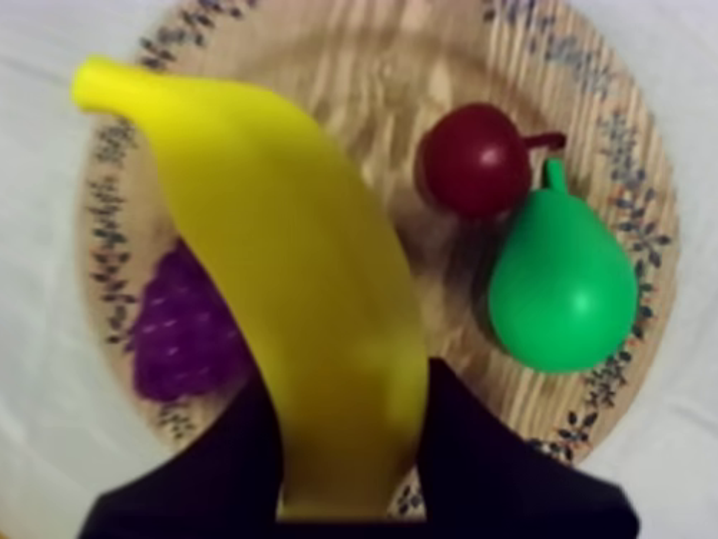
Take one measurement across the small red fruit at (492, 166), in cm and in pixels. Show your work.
True size ≈ 5.1 cm
Endpoints: (425, 136), (529, 184)
Apparent size = sqrt((529 - 425)^2 + (184 - 136)^2) = 115 px
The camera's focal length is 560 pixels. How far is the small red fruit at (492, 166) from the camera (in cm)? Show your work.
Distance = focal length * true size / apparent size = 560 * 5.1 / 115 = 24.8 cm
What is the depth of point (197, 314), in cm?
25.0
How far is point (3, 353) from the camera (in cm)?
33.8
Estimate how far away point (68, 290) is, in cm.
32.0
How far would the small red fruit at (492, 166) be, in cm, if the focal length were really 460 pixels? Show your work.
Distance = focal length * true size / apparent size = 460 * 5.1 / 115 = 20.4 cm
